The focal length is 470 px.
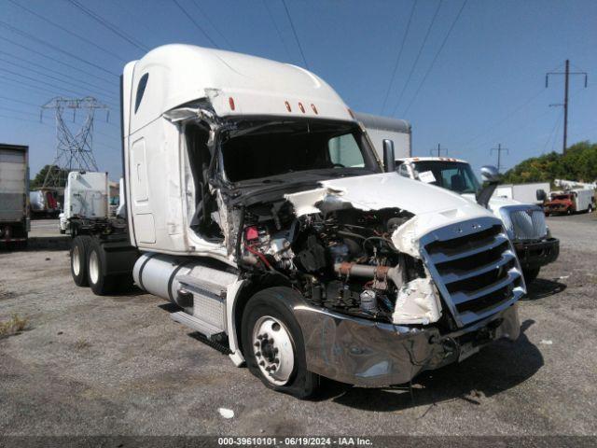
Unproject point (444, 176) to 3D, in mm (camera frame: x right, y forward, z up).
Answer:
(2678, 8602, 864)

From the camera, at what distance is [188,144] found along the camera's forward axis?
18.2 feet

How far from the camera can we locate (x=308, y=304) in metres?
3.69

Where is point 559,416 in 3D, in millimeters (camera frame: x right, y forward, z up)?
(2007, 3609, -1483)

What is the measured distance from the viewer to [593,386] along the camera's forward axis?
4.14 metres

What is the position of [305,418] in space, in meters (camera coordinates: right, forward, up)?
(0.05, 3.68, -1.53)

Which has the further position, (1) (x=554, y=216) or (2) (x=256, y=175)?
(1) (x=554, y=216)

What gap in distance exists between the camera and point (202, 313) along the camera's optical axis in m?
5.29

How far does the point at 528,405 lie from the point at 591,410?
47 cm

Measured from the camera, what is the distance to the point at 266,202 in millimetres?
4297

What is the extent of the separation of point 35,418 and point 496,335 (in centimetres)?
383

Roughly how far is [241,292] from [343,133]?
265 cm

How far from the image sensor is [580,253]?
1160cm

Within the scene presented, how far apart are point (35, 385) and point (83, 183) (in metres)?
17.5

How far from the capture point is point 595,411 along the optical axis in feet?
12.1

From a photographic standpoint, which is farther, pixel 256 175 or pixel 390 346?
pixel 256 175

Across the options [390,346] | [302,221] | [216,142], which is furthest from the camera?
[216,142]

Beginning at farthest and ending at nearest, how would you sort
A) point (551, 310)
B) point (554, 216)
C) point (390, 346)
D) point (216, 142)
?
point (554, 216) > point (551, 310) > point (216, 142) > point (390, 346)

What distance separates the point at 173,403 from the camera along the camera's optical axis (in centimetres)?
406

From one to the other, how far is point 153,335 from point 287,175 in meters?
2.87

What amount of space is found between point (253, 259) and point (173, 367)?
64.7 inches

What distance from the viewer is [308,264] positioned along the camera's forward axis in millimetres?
3832

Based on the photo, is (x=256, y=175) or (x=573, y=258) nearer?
(x=256, y=175)
